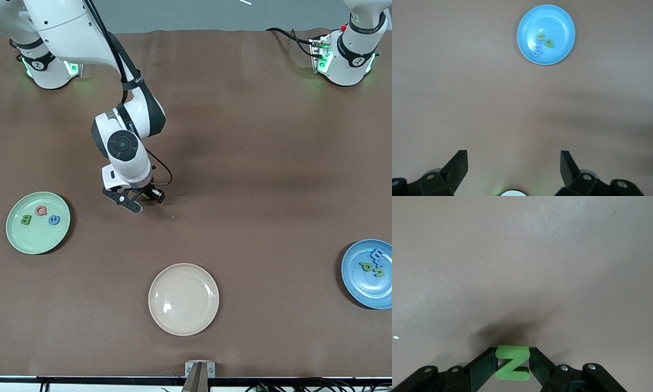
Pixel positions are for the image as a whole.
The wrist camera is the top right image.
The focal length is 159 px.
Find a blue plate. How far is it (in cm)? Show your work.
Position in the image: (531, 41)
Edge pixels: (516, 34), (575, 34)
Apparent size = 575 - 516 = 59 px
Actual size ≈ 20.3 cm
Distance from the camera = focal length × actual size / apparent size = 159 × 20.3 / 59 = 54.7 cm
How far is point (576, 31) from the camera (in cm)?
56.0
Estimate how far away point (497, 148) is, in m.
0.676
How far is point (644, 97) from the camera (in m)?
0.586
